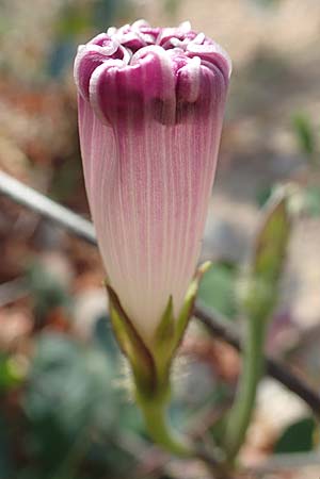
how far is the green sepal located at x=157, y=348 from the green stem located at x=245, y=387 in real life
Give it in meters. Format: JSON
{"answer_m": 0.038}

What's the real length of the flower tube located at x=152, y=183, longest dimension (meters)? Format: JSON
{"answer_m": 0.041}

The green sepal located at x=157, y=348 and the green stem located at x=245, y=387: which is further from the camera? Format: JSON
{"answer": "green stem"}

